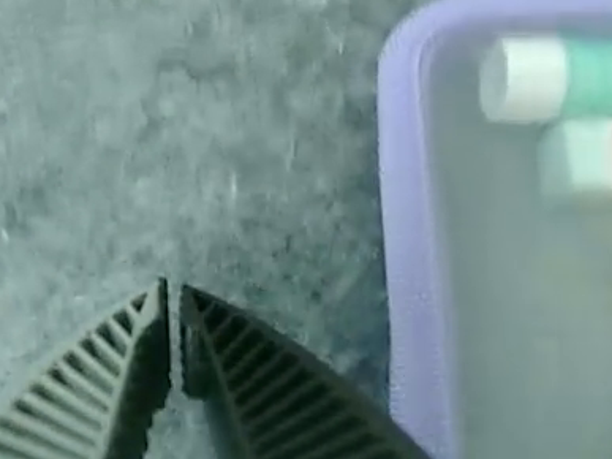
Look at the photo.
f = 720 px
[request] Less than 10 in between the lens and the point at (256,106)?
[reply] yes
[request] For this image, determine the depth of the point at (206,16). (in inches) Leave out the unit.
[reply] 6.6
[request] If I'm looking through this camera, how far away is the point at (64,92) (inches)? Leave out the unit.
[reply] 6.3
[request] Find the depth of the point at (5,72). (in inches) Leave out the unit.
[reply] 6.3
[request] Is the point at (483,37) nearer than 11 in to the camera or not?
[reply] yes
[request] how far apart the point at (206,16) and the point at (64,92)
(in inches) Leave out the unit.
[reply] 1.5
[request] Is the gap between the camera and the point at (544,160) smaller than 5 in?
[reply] no
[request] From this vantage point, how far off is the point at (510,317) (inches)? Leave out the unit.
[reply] 6.5
